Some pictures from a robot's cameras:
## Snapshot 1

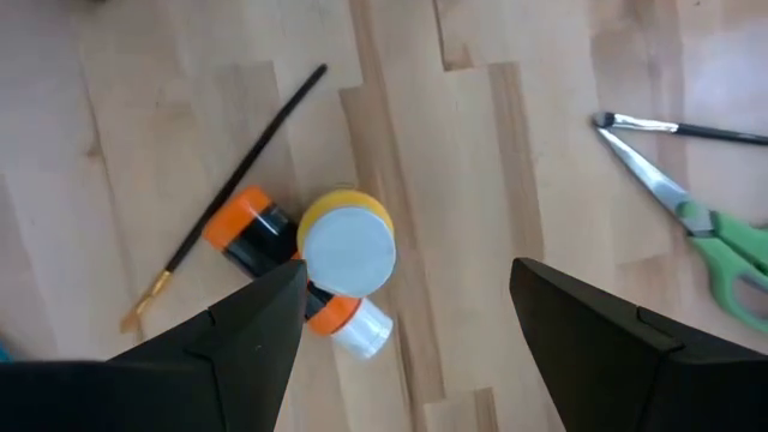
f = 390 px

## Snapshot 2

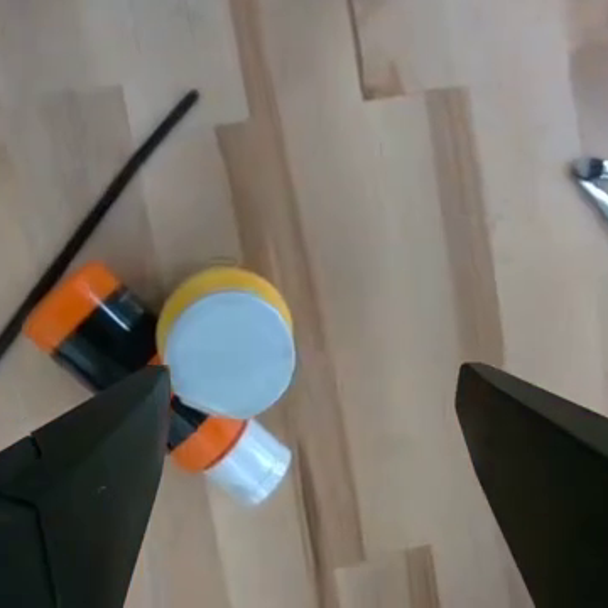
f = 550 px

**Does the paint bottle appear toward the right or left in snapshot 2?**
left

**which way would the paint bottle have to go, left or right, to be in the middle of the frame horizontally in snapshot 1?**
right

